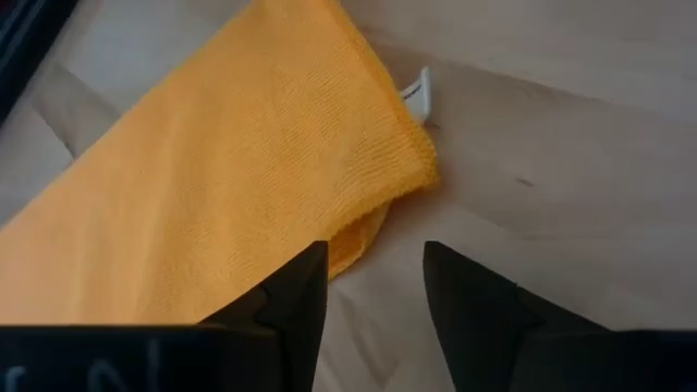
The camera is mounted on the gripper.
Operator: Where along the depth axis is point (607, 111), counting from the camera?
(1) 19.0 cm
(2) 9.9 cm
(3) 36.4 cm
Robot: 2
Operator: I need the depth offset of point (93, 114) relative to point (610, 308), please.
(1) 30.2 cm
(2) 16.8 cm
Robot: 2
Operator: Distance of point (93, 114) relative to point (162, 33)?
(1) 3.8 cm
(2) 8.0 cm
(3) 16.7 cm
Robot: 2
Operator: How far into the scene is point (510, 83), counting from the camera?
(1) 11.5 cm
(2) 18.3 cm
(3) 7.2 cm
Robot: 1
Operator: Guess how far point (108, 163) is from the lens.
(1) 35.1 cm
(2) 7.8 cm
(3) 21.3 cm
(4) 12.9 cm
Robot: 3
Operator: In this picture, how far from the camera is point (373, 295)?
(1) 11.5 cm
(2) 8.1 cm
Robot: 1
